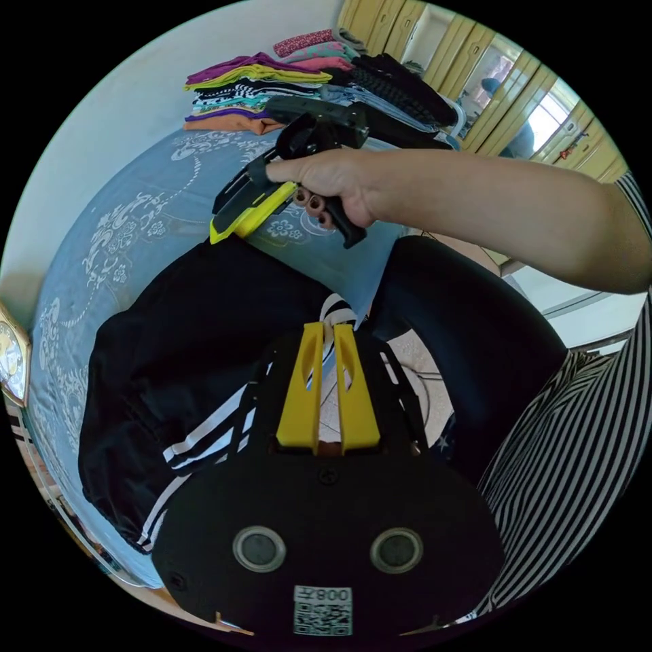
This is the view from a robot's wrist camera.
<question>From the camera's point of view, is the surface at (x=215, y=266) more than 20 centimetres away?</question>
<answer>Yes</answer>
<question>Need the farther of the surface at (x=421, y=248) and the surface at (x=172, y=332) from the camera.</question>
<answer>surface at (x=421, y=248)</answer>
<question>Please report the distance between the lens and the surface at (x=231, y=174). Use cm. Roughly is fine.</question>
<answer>48</answer>
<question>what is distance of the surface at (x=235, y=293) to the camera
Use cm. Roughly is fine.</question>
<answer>37</answer>
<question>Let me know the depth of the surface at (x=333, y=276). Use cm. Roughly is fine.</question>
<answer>44</answer>
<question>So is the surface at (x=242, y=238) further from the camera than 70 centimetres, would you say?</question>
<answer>No</answer>
